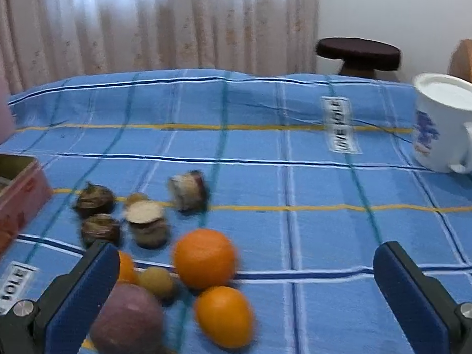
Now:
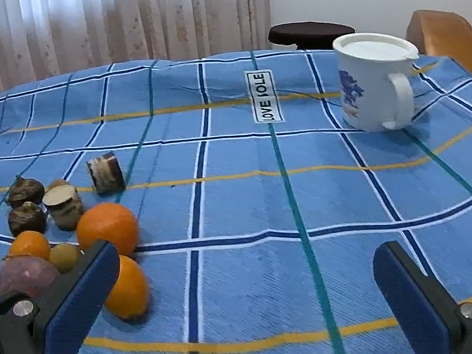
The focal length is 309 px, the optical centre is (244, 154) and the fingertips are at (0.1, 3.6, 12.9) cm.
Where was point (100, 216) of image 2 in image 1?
[200, 243]
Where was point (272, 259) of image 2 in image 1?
[368, 296]
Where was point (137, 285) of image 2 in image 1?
[240, 316]
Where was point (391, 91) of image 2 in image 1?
[465, 139]
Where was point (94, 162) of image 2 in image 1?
[181, 180]
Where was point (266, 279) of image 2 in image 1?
[364, 315]
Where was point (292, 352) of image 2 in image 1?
out of view
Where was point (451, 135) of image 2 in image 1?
out of view
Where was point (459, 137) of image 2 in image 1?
out of view
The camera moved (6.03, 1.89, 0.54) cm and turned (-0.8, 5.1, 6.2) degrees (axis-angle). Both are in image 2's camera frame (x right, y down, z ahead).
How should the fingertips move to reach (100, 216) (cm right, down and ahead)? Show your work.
In image 1: (200, 243)
Lens distortion: too large to triangulate
Depth by eye: about 19.6 cm
Right of the camera: about -10.1 cm
Down from the camera: about 4.4 cm
Offset = (right, down, depth) - fingertips = (-10.1, 4.4, 19.6) - (0.1, 3.6, 12.9) = (-10.2, 0.8, 6.7) cm
Would the fingertips close on that exact spot? no
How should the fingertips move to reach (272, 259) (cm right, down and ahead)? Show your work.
In image 1: (368, 296)
Lens distortion: too large to triangulate
Depth by eye: about 19.0 cm
Right of the camera: about 1.8 cm
Down from the camera: about 6.8 cm
Offset = (right, down, depth) - fingertips = (1.8, 6.8, 19.0) - (0.1, 3.6, 12.9) = (1.7, 3.2, 6.1) cm
Would the fingertips close on that exact spot? no
